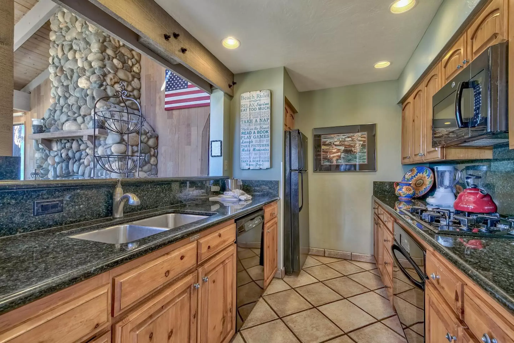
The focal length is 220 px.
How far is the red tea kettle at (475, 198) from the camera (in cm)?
146.3
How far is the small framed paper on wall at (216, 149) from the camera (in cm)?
260.4
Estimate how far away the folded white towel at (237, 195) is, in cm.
218.0
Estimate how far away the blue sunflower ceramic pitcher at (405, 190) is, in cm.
235.5
